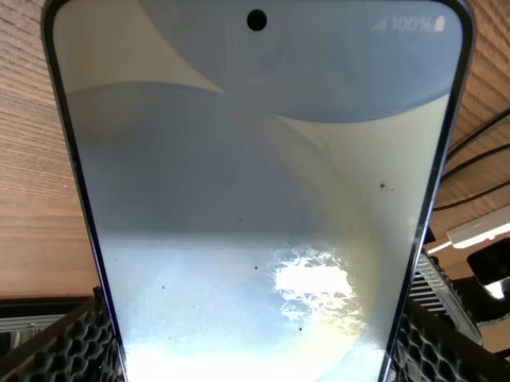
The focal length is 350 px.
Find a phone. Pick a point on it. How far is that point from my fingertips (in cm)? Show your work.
Where the fingertips would meet: pixel (256, 313), depth ~ 9.5 cm
Phone: pixel (257, 111), depth ~ 6.5 cm
Ahead = object depth - fingertip depth = 6.5 - 9.5 = -3.0 cm
Right of the fingertips ~ 0.0 cm
Down from the fingertips ~ -4.9 cm
Straight-line distance = sqrt(ahead**2 + right**2 + down**2) = sqrt((-3.0)**2 + 0.0**2 + (-4.9)**2) = 5.7 cm
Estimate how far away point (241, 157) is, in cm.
6.9
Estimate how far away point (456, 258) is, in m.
0.748
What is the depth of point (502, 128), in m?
0.272
